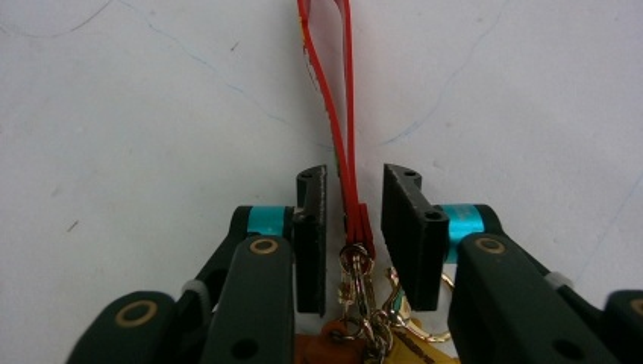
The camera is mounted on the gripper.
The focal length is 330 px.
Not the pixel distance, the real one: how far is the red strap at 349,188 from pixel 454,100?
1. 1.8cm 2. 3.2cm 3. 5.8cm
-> 3
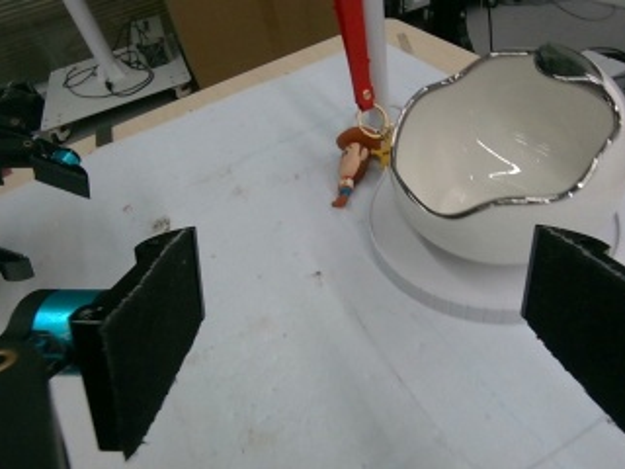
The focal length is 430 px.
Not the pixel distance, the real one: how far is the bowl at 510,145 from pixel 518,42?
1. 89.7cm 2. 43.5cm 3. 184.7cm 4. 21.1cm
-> 3
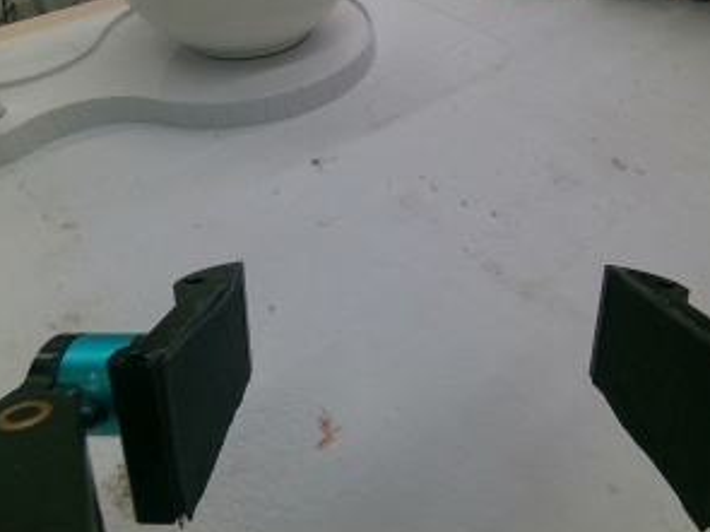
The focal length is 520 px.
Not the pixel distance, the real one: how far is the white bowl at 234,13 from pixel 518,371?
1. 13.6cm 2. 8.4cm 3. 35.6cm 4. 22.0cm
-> 4
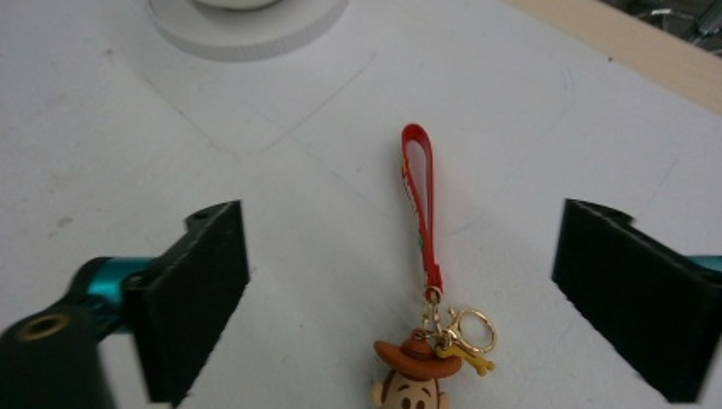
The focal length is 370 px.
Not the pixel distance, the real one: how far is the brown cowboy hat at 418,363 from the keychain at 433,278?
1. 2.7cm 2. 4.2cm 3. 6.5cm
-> 2
